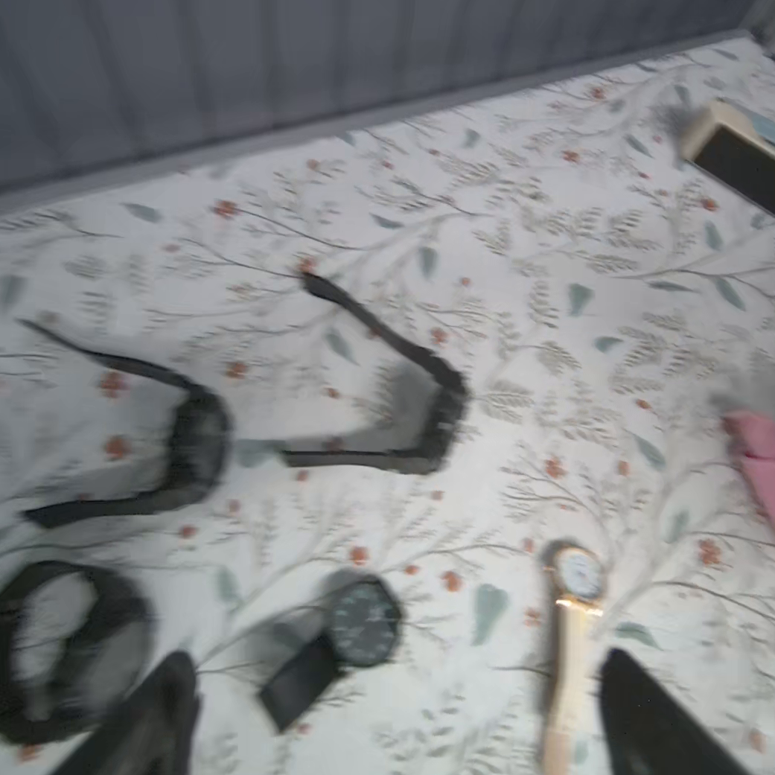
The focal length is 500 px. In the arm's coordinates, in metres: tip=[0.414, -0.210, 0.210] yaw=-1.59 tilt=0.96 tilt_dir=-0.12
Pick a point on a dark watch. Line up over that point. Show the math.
Dark watch: pixel (355, 641)
Spot straight below the gripper: (341, 673)
Offset right in the picture ≈ 0.007 m
Offset up in the picture ≈ 0.014 m
Picture right, in the arm's axes = (cos(yaw), sin(yaw)) = (cos(-1.59), sin(-1.59)) = (-0.019, -1.000)
Picture up, in the arm's axes = (-sin(yaw), cos(yaw)) = (1.000, -0.019)
Move = offset right · picture right + offset up · picture up = 0.007 · (-0.019, -1.000) + 0.014 · (1.000, -0.019) = (0.014, -0.007) m
Target = tip + move = (0.414, -0.210) + (0.014, -0.007) = (0.428, -0.217) m
Length of the move = √(0.014² + (-0.007)²) = 0.016 m
Lined up already (within 0.02 m)? 0.016 < 0.02, so yes
